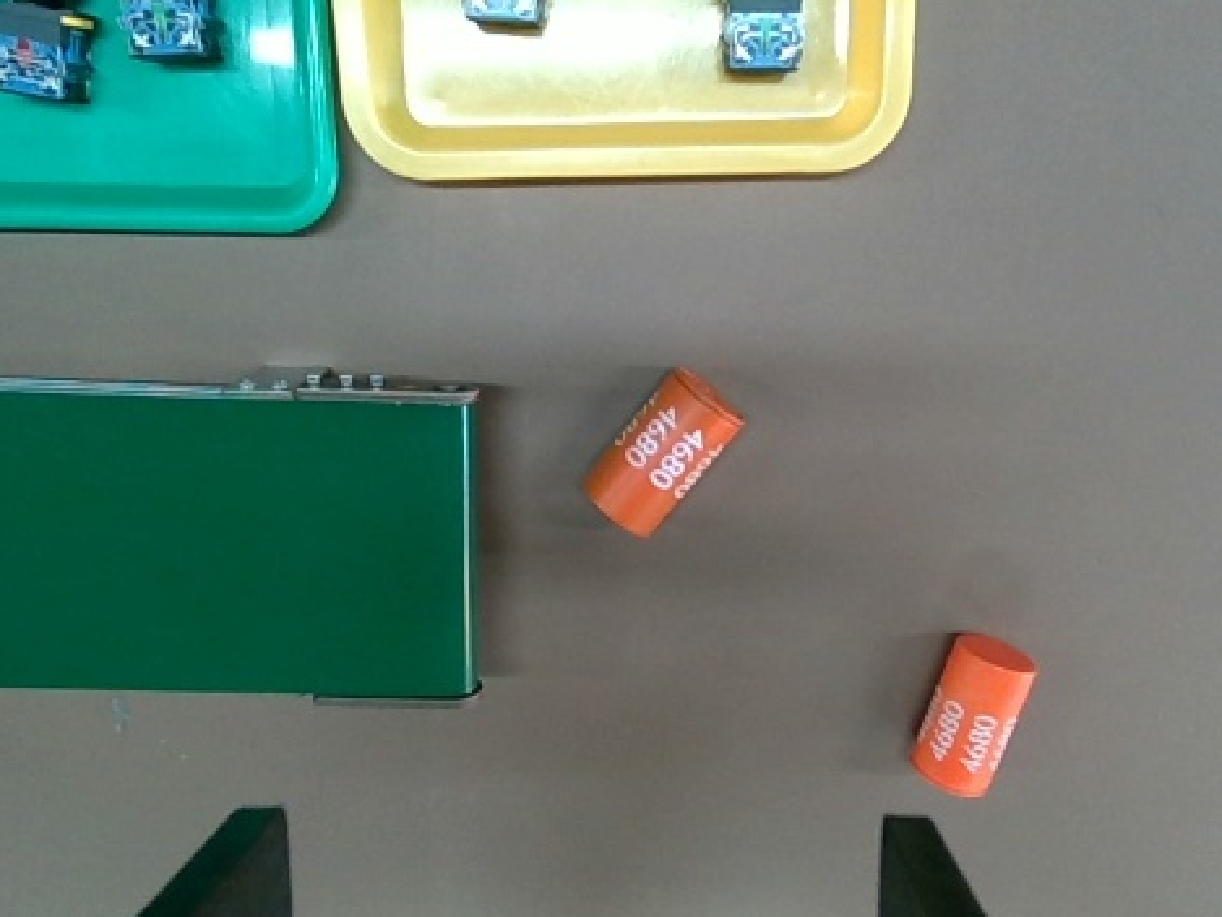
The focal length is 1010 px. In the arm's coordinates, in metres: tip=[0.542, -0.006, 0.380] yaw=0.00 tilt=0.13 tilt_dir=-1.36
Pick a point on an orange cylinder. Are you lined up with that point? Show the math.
Orange cylinder: pixel (686, 423)
Where the gripper would land: (612, 408)
Error right in the picture ≈ 0.037 m
Error up in the picture ≈ -0.002 m
Picture right, in the arm's axes = (cos(yaw), sin(yaw)) = (cos(0.00), sin(0.00)) = (1.000, 0.000)
Picture up, in the arm's axes = (-sin(yaw), cos(yaw)) = (0.000, 1.000)
Move = error right × picture right + error up × picture up = 0.037 × (1.000, 0.000) + (-0.002) × (0.000, 1.000) = (0.037, -0.002) m
New position = tip + move = (0.542, -0.006) + (0.037, -0.002) = (0.579, -0.008) m
Length of the move = √(0.037² + (-0.002)²) = 0.037 m
Lined up (within 0.02 m)? 0.037 ≥ 0.02, so no
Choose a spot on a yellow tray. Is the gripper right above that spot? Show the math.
Yellow tray: pixel (621, 92)
Where the gripper would land: (612, 408)
Error right in the picture ≈ 0.008 m
Error up in the picture ≈ 0.158 m
Picture right, in the arm's axes = (cos(yaw), sin(yaw)) = (cos(0.00), sin(0.00)) = (1.000, 0.000)
Picture up, in the arm's axes = (-sin(yaw), cos(yaw)) = (0.000, 1.000)
Move = error right × picture right + error up × picture up = 0.008 × (1.000, 0.000) + 0.158 × (0.000, 1.000) = (0.008, 0.158) m
New position = tip + move = (0.542, -0.006) + (0.008, 0.158) = (0.550, 0.152) m
Length of the move = √(0.008² + 0.158²) = 0.158 m
Lined up (within 0.02 m)? 0.158 ≥ 0.02, so no
